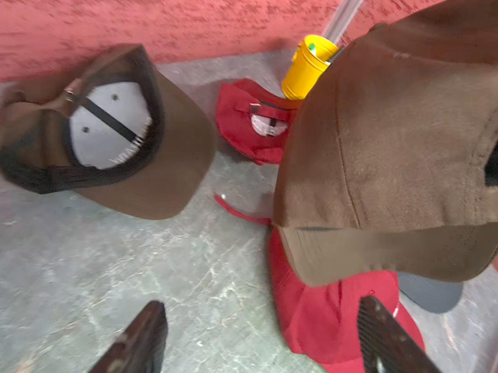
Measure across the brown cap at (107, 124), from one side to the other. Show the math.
Physical span ≈ 17.7 cm
Edge pixels: (90, 199), (127, 45)
Apparent span = √((127 − 90)² + (199 − 45)²) = 158 px
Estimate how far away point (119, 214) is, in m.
0.381
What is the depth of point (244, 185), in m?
0.483
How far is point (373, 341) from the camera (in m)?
0.084
